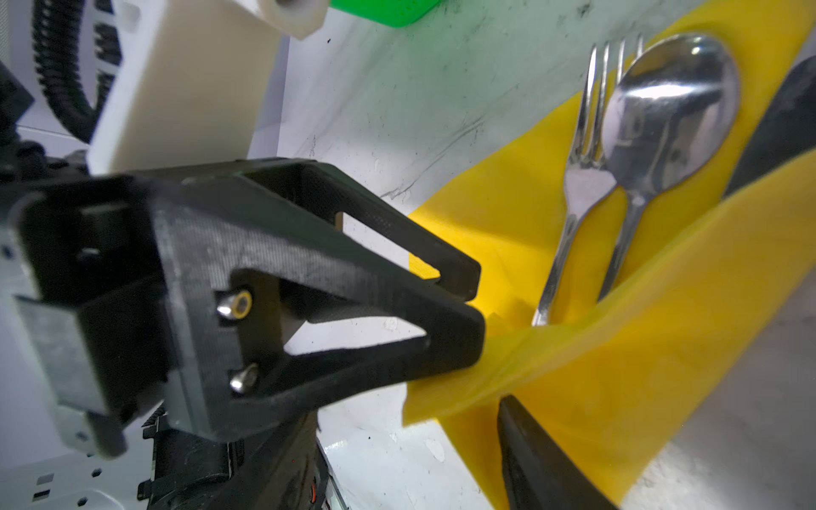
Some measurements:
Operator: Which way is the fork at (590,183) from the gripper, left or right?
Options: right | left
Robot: right
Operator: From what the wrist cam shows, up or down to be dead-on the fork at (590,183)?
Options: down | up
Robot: up
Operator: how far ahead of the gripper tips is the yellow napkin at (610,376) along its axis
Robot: 16 mm.
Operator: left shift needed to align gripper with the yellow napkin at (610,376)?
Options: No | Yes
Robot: No
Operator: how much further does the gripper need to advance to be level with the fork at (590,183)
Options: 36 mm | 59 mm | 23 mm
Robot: 59 mm
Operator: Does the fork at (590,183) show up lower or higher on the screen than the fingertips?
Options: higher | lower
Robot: higher
